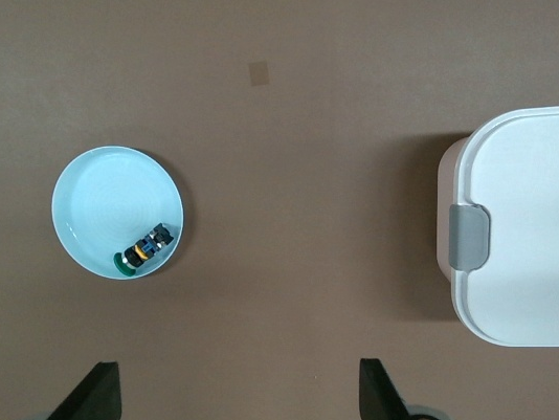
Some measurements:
Q: What is the true 3D distance from the spot at pixel (314, 190) to the plate seen at (103, 194)? Roughly is fine. Don't use digits.
A: twelve inches
Q: At what distance from the camera does the plate seen at (103, 194) appear? Roughly is fine. Don't use digits.
A: twenty-two inches
Q: Check: the switch seen at (146, 252) nearer than 8.8 inches to camera? True or false?
A: false
Q: What's the camera's distance to the spot at pixel (197, 138)? Roughly is fine. Don't use digits.
A: twenty-one inches
Q: Estimate depth: the spot at pixel (314, 190). Roughly is fine. Don't use digits.
A: twenty-one inches
Q: From where this photo was taken, how far away is the spot at pixel (284, 118)? Roughly is fine. Don't use digits.
A: twenty-one inches
Q: How far away from the viewer does the spot at pixel (366, 164) sit? Roughly is fine. Don't use digits.
A: twenty-one inches
Q: What's the camera's distance to the spot at pixel (123, 277)? Roughly is fine. Don't use digits.
A: twenty-two inches
